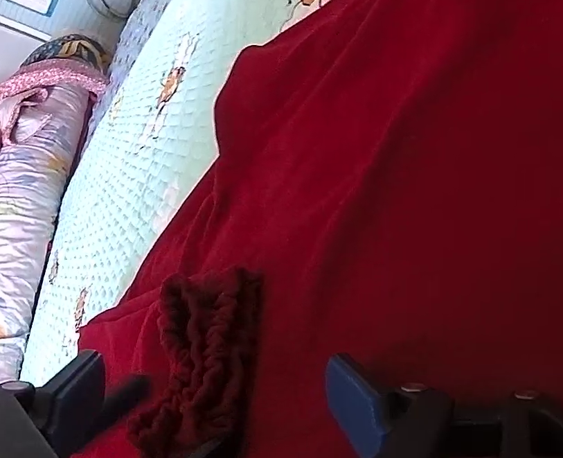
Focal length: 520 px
camera to the red garment at pixel (494,148) distance pls
Report lengths in cm.
Answer:
14.4
So how far away from us is the surface at (48,313) in this picture? Report lengths in cm.
Answer:
88.9
Is the surface at (267,226) less than 20 centimetres out from the lens?
Answer:
no
Could you figure out which of the surface at (45,53) and the surface at (65,7) is farther away?
Answer:
surface at (65,7)
